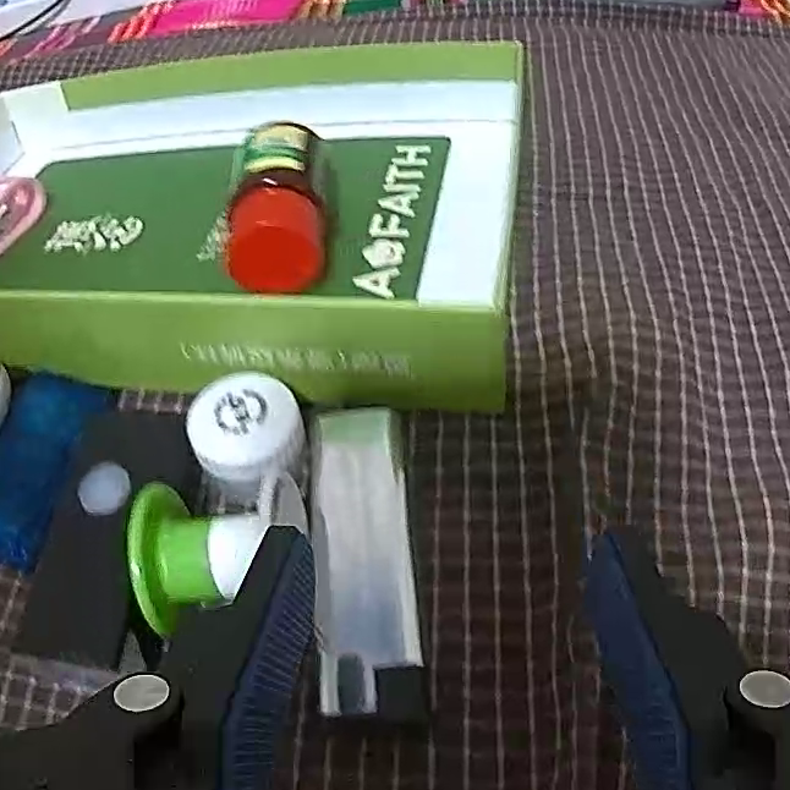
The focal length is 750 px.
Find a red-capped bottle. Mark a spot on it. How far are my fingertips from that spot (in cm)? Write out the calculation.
Where the fingertips would meet: at (451, 564), depth ≈ 12.9 cm
Red-capped bottle: at (278, 224), depth ≈ 20.1 cm
Ahead = object depth − fingertip depth = 20.1 − 12.9 = 7.2 cm
Right of the fingertips ≈ -4.7 cm
Down from the fingertips ≈ -7.3 cm
Straight-line distance = √(ahead² + right² + down²) = √(7.2² + (-4.7)² + (-7.3)²) = 11.3 cm
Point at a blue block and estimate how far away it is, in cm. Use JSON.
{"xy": [23, 466], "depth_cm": 16.5}
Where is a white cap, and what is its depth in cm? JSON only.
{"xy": [248, 424], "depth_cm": 16.6}
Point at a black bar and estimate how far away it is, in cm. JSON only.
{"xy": [94, 549], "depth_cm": 14.2}
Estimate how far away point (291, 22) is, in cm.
38.9
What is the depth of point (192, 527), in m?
0.14
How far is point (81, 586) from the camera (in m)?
0.14
